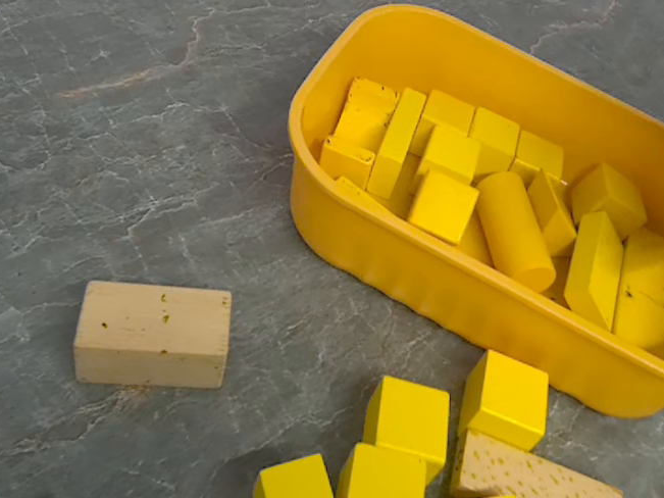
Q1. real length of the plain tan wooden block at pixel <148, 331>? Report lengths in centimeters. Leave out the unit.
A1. 5.9

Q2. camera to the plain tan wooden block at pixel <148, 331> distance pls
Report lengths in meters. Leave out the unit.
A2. 0.280

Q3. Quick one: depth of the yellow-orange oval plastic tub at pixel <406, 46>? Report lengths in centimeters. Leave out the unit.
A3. 42.3

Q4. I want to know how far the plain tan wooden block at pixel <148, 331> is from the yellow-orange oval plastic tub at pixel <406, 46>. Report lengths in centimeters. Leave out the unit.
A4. 22.2

